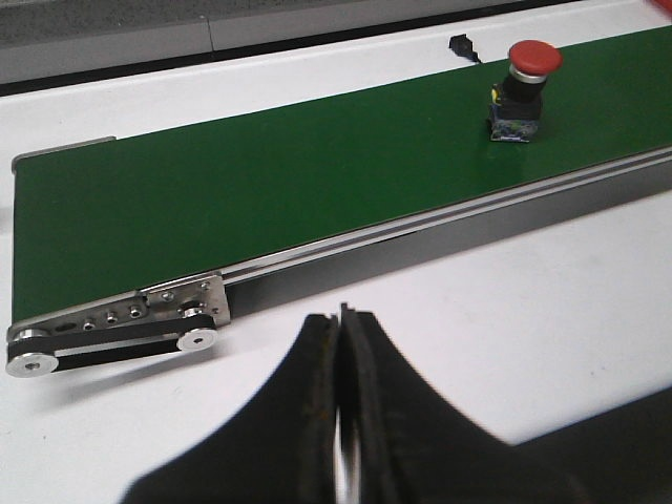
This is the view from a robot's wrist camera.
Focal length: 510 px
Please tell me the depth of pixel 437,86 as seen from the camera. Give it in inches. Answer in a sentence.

Pixel 437,86 appears at a camera distance of 18.5 in.

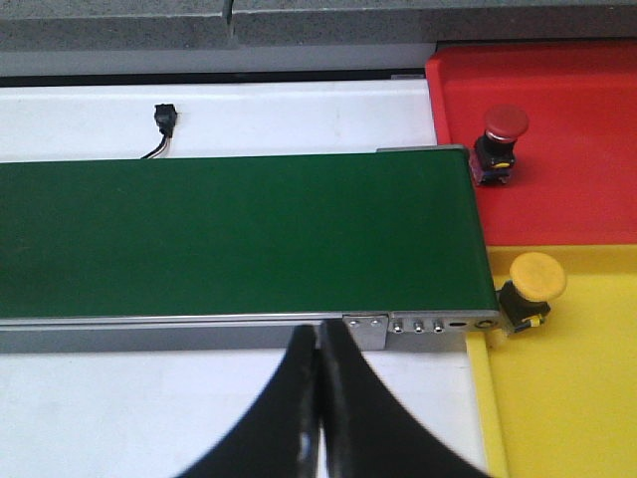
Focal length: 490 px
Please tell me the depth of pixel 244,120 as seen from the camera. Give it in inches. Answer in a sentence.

Pixel 244,120 appears at a camera distance of 21.7 in.

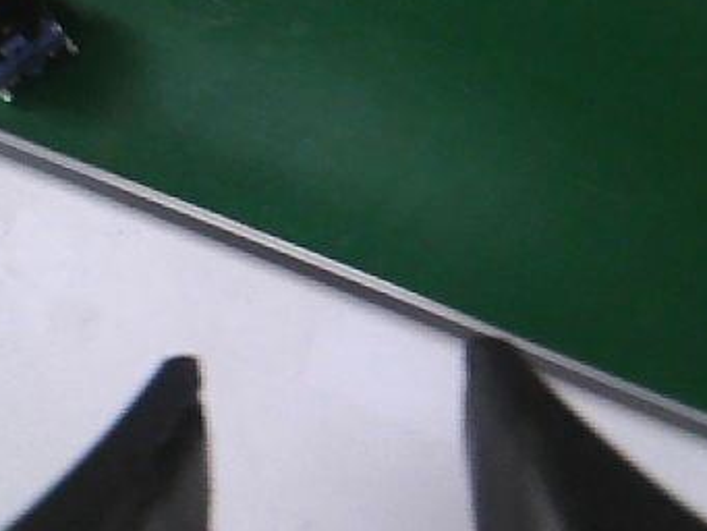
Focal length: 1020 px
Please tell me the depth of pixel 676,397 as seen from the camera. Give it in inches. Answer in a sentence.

Pixel 676,397 appears at a camera distance of 11.9 in.

